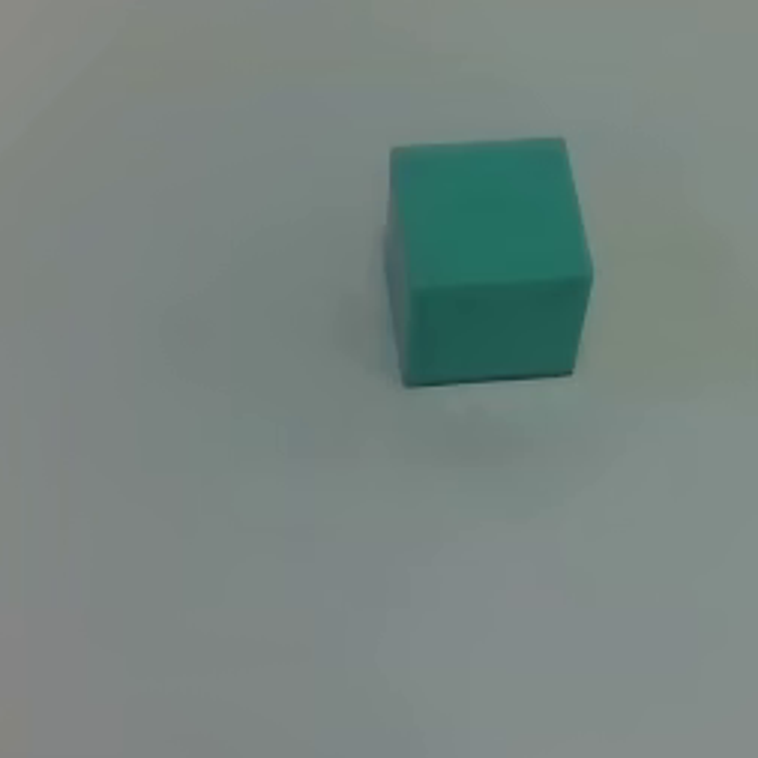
> Quick check: width of the teal cube (centimetres)?
4.0 cm
> What's the camera's distance to the teal cube (centimetres)?
34.3 cm
